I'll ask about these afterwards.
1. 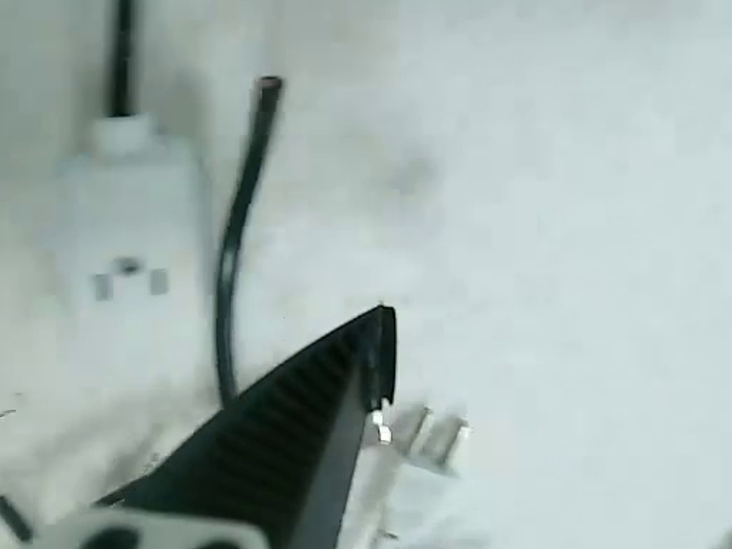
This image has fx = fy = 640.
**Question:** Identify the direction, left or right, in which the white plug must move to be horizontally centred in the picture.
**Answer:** right

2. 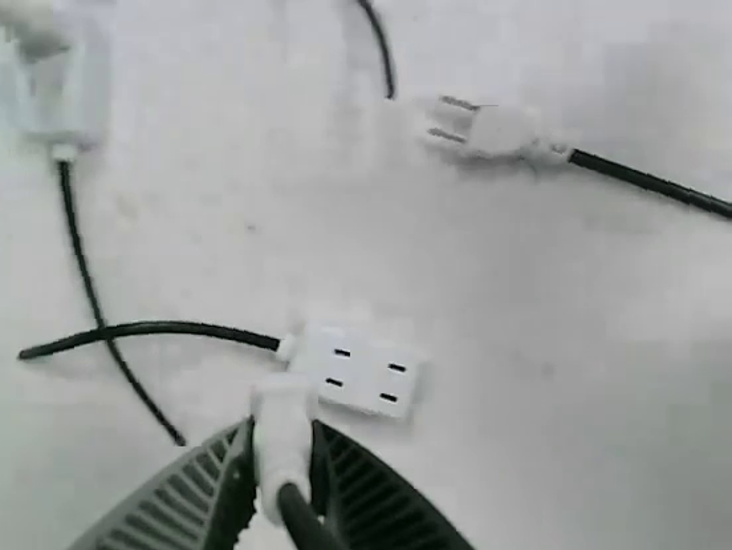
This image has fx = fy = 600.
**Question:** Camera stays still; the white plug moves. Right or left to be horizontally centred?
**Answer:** left

